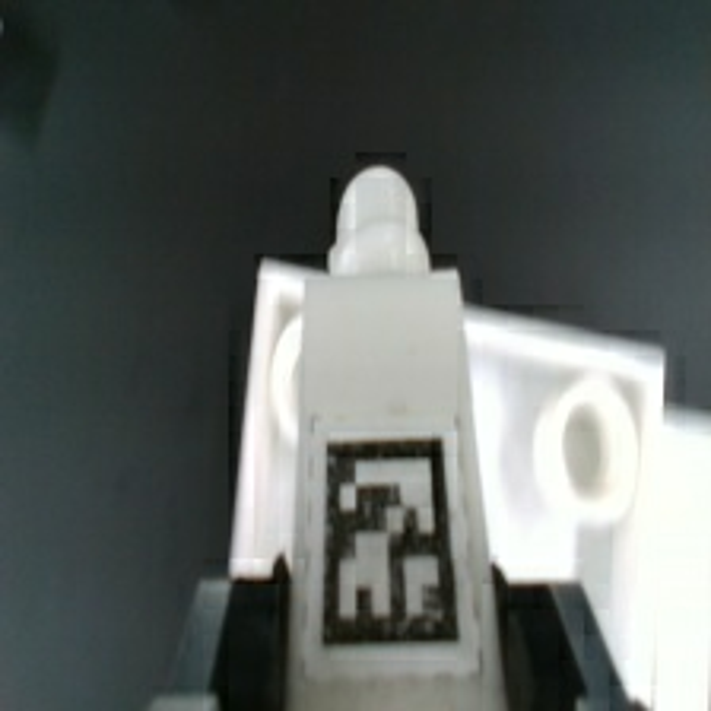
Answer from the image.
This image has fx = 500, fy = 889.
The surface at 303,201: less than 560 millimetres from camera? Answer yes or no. Yes
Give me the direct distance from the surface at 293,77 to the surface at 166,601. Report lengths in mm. Around 154 millimetres
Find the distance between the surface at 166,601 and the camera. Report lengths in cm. Around 23.5 centimetres
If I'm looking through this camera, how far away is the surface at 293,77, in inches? Around 9.8 inches
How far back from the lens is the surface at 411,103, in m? Around 0.245 metres
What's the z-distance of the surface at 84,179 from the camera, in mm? Around 251 millimetres
